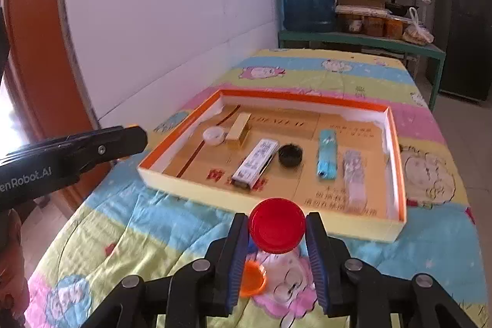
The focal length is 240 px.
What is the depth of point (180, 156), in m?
0.317
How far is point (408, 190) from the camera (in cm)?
25.3
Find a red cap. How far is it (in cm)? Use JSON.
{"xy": [277, 230], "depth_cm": 11.9}
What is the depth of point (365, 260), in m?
0.192
